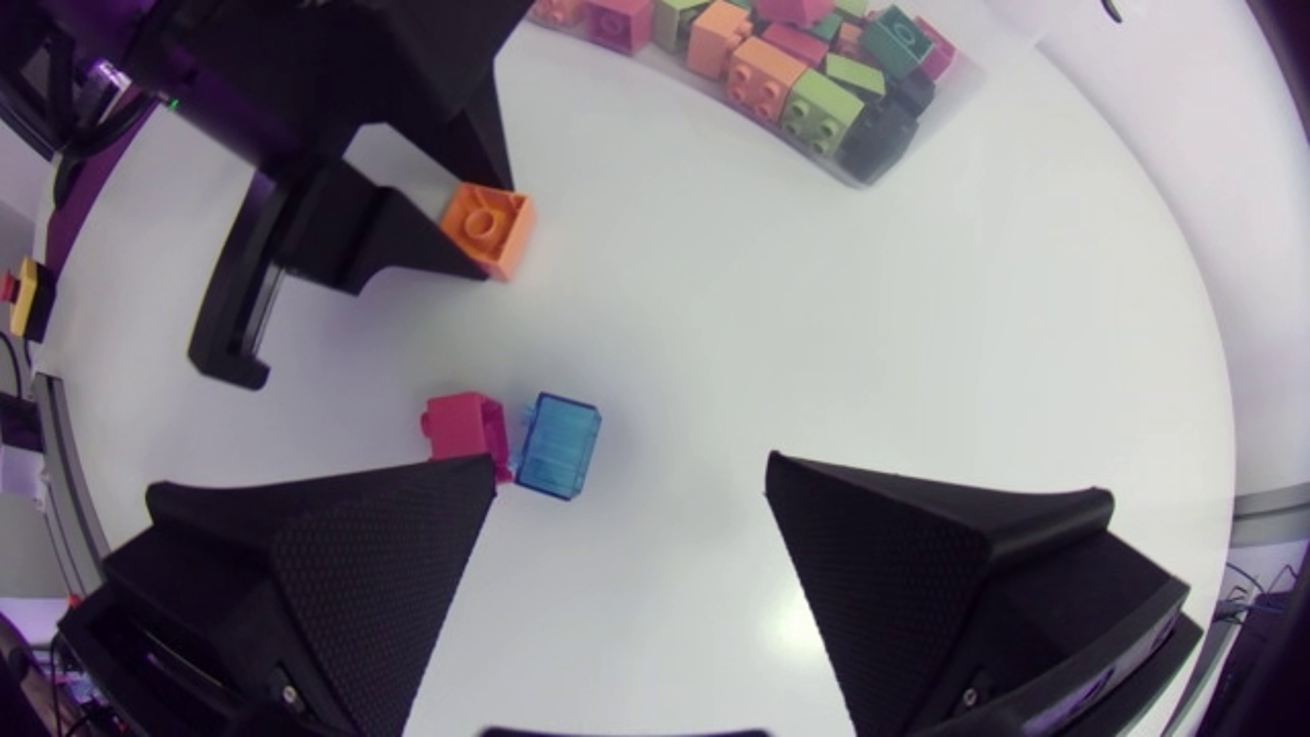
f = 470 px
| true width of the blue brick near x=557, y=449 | 2 centimetres |
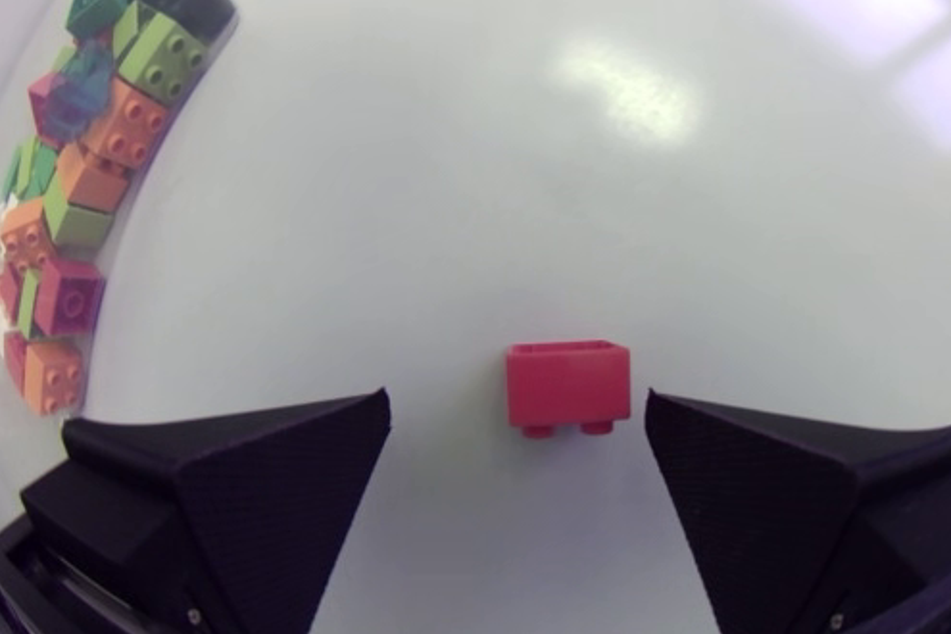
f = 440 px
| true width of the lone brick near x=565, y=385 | 2 centimetres |
